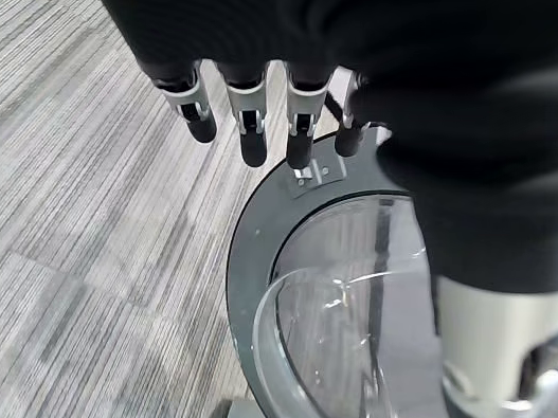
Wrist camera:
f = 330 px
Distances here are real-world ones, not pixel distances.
How far is the spot at (67, 260) from the spot at (527, 340)? A rough figure will do.
Answer: 570mm
How far is the spot at (406, 257) from the spot at (202, 50)? A rough figure will do.
Answer: 263mm
How far is the spot at (70, 345) from the spot at (406, 222)? A rough figure will do.
Answer: 487mm
Work out how far the spot at (406, 257) is from the camera's viewpoint. A rough figure will do.
Answer: 292mm
Does the spot at (501, 226) or the spot at (67, 260) sit farther from the camera?
Answer: The spot at (67, 260)
Please report how much more distance separates the camera from the spot at (70, 345) than from the spot at (202, 50). A rough figure will do.
Answer: 395mm
